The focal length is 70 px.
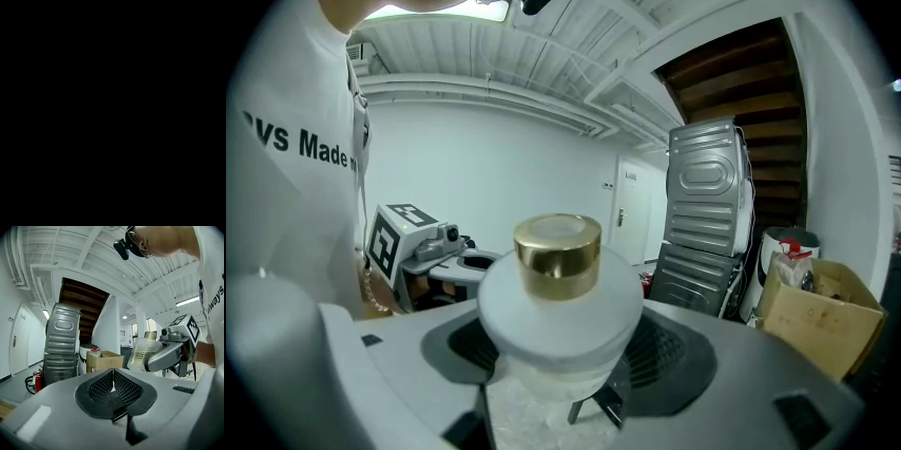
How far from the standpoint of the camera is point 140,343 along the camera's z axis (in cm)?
13.3

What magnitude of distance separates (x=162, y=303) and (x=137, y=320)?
1438mm

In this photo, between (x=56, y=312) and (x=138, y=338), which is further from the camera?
(x=56, y=312)

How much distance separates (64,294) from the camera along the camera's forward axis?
1291mm

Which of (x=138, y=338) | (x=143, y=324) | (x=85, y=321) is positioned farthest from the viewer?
(x=85, y=321)

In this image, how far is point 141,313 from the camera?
1.934 metres

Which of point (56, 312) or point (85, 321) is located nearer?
point (56, 312)

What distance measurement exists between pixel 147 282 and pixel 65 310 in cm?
208.4

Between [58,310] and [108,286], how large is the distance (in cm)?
118.7

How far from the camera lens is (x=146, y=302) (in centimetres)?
211.6

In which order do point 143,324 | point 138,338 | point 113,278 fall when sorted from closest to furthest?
point 138,338, point 113,278, point 143,324

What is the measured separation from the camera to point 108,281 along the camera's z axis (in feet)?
4.138

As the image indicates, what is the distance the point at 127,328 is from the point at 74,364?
15.553ft

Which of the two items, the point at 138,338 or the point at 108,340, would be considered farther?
the point at 108,340

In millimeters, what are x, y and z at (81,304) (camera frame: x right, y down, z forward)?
(-907, -988, 1742)

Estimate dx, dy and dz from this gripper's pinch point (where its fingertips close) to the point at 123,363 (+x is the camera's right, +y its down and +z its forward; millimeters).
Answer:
(192, 409, 1017)

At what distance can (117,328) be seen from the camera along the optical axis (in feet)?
4.919

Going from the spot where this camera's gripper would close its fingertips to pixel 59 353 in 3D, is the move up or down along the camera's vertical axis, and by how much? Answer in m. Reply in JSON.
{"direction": "down", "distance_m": 0.188}

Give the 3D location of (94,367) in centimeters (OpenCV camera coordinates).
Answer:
(-26.3, 43.6, 91.4)

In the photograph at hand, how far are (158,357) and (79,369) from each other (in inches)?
75.14

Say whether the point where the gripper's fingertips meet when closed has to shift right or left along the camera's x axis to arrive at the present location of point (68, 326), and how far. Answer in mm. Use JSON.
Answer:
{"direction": "left", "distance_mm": 726}

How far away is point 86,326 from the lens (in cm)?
242.1

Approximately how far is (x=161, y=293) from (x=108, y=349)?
8.172 feet

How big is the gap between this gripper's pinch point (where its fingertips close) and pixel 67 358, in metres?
1.089

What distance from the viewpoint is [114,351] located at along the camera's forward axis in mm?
1466

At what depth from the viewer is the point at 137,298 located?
69.91 inches

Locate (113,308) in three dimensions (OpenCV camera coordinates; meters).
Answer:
(0.037, -0.796, 1.680)
